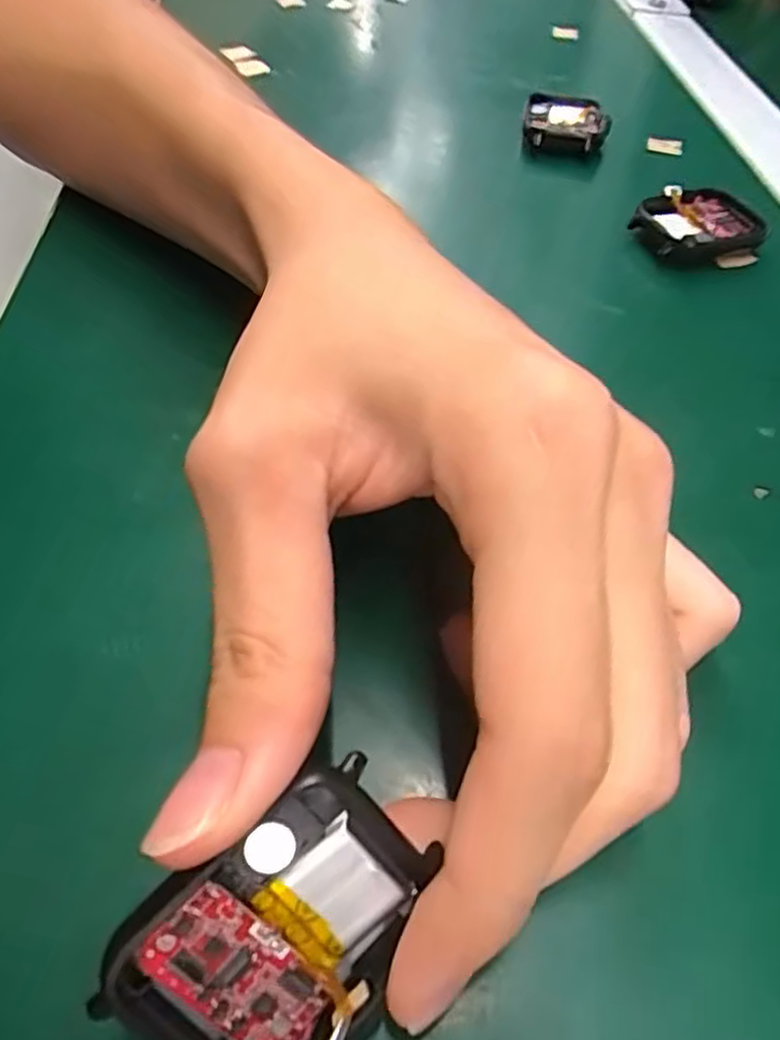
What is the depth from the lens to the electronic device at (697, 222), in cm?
26.6
